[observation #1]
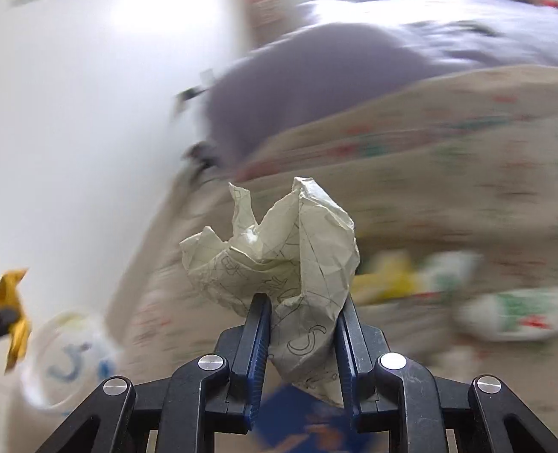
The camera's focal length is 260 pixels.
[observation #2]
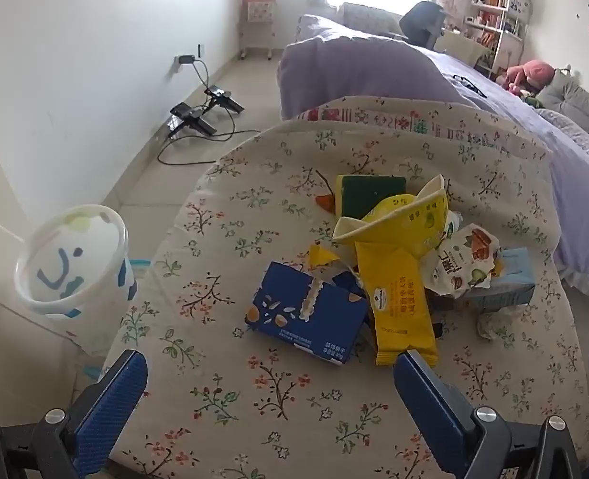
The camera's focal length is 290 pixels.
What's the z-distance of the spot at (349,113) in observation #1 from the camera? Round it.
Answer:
about 24cm
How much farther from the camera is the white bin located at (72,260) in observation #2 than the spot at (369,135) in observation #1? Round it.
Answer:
14cm
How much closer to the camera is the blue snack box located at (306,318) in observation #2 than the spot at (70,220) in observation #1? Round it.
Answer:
38cm
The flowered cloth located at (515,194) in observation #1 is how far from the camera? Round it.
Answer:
about 20cm
